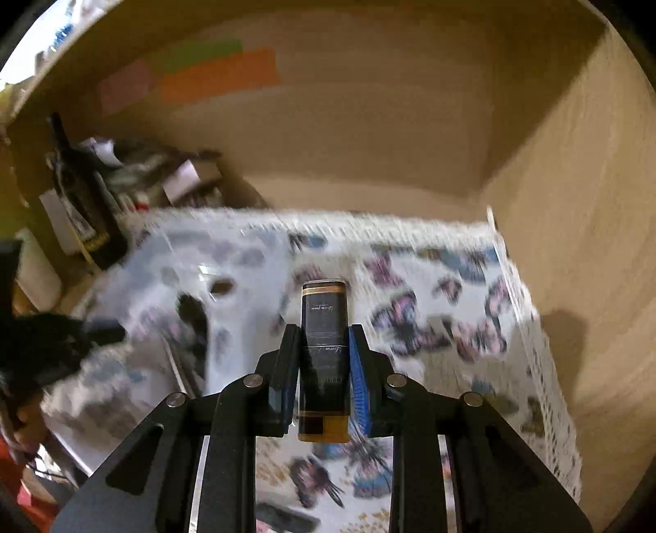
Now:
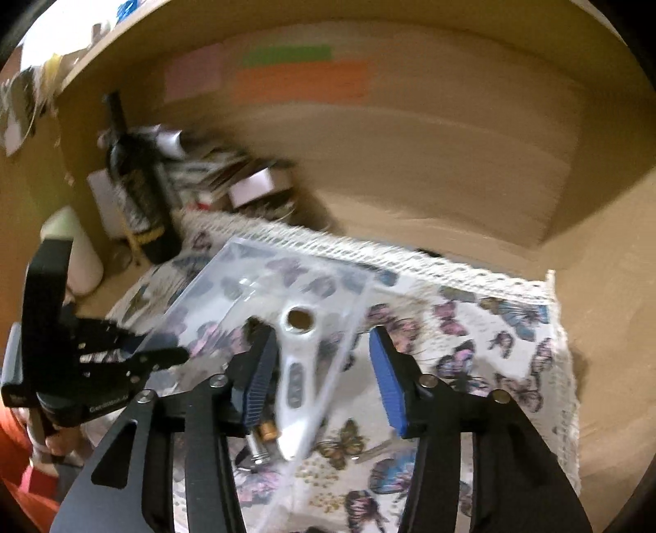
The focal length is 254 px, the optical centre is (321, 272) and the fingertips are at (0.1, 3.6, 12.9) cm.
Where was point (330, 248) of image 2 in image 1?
[257, 224]
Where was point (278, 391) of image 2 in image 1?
[208, 358]
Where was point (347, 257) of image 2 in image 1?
[275, 229]
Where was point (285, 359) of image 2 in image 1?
[213, 327]
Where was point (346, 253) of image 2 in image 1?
[273, 227]
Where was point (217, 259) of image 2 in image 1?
[156, 252]
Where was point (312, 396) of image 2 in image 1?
[240, 359]
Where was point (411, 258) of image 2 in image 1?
[338, 221]
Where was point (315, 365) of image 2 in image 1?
[242, 329]
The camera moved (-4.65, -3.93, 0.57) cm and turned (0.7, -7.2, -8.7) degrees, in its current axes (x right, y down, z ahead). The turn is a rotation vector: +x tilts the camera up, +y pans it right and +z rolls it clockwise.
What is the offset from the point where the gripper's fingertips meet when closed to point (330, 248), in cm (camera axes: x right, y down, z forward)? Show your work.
In image 1: (257, 224)
Lens distortion: too large to triangulate
Depth ≈ 34.6 cm
Right of the camera = (x − centre x) × depth / focal length = (330 − 321) × 34.6 / 254 = 1.2 cm
Down from the camera = (y − centre y) × depth / focal length = (248 − 272) × 34.6 / 254 = -3.3 cm
Offset = (right, down, depth) − fingertips = (1.2, -3.3, 34.6) − (0.1, 3.6, 12.9) = (1.1, -6.9, 21.7) cm
Would closing now pinch that exact spot? no
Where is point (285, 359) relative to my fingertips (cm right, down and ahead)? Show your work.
In image 1: (213, 327)
Lens distortion: small
With the camera's turn undone = (213, 327) rotated by (-0.7, 7.2, 8.7) degrees = (242, 314)
Shift in y = 314 − 359 = -45 px
Pixels from centre = 314 − 272 = 42 px
Depth = (focal length × move down − pixels from centre × move ahead) / shift = (254 × (-3.93) − 42 × 0.57) / (-45) = (-998.22 − 23.94) / (-45) = -1022.16 / (-45) = 22.7 cm
Right of the camera ≈ -3.4 cm
Down from the camera ≈ 8.2 cm
Offset = (right, down, depth) − fingertips = (-3.4, 8.2, 22.7) − (0.1, 3.6, 12.9) = (-3.5, 4.6, 9.8) cm
Would closing now pinch that exact spot? no
